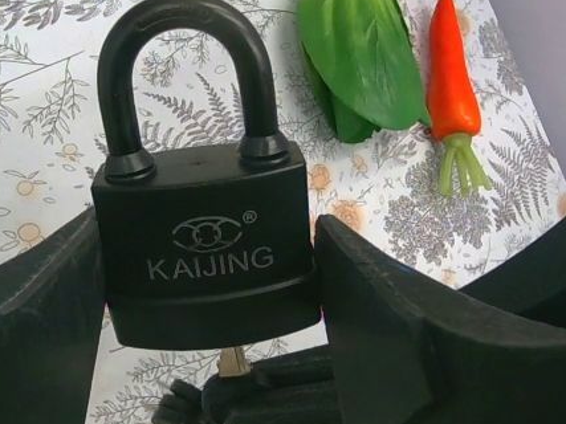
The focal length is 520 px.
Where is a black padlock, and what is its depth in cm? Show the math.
Location: (210, 264)
Opposite edges: (94, 180), (303, 159)
Apparent size = √((303 − 94)² + (180 − 159)²) = 210 px
True size ≈ 5.1 cm
Depth = focal length × true size / apparent size = 520 × 5.1 / 210 = 12.6 cm
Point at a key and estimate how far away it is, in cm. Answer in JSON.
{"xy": [233, 363], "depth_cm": 16.2}
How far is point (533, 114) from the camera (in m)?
0.572
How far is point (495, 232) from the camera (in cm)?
48.8
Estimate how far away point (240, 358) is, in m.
0.162
